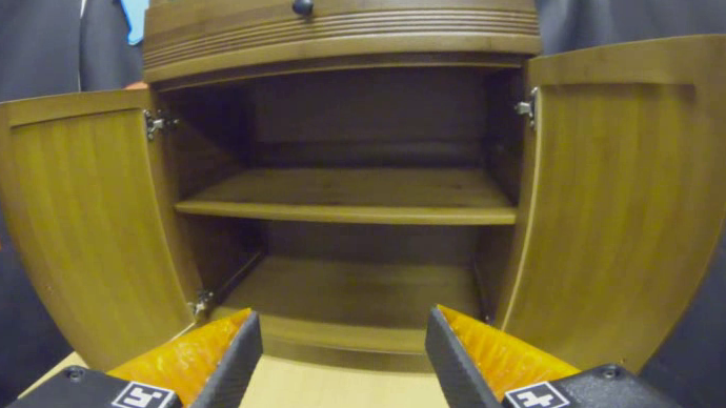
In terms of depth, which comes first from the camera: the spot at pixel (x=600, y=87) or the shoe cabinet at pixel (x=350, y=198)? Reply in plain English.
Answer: In the comparison between the spot at pixel (x=600, y=87) and the shoe cabinet at pixel (x=350, y=198), the closer to the camera is the spot at pixel (x=600, y=87).
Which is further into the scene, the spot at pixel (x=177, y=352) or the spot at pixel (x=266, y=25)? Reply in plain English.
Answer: Of the spot at pixel (x=177, y=352) and the spot at pixel (x=266, y=25), the more distant from the viewpoint is the spot at pixel (x=266, y=25).
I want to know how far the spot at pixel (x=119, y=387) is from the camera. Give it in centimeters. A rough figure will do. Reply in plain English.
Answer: The camera sees the spot at pixel (x=119, y=387) at a depth of 6 cm.
